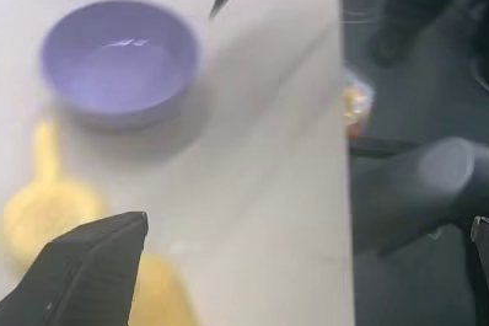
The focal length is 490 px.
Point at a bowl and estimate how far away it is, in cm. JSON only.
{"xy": [119, 58], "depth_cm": 43.6}
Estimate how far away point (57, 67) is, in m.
0.40
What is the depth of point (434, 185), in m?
0.52
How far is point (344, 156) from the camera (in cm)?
42.8
